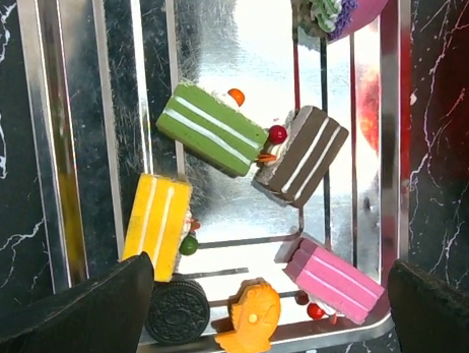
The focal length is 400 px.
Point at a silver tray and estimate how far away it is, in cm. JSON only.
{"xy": [112, 34], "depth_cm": 25.1}
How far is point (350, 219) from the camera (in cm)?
31.0
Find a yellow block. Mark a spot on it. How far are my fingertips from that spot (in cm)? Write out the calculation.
Where the fingertips would meet: at (266, 265), depth ≈ 14.9 cm
Yellow block: at (161, 203), depth ≈ 24.3 cm
Ahead = object depth - fingertip depth = 24.3 - 14.9 = 9.4 cm
Right of the fingertips ≈ -6.6 cm
Down from the fingertips ≈ -2.5 cm
Straight-line distance = √(ahead² + right² + down²) = √(9.4² + (-6.6)² + (-2.5)²) = 11.8 cm
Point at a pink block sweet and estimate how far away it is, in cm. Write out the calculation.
Location: (317, 272)
Opposite edges: (292, 256), (374, 306)
Size in pixels = √((374 - 292)² + (306 - 256)²) = 96 px
True size ≈ 7.0 cm
Distance = focal length × true size / size in pixels = 400 × 7.0 / 96 = 29.2 cm
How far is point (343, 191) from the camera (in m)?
0.306
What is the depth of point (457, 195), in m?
0.332
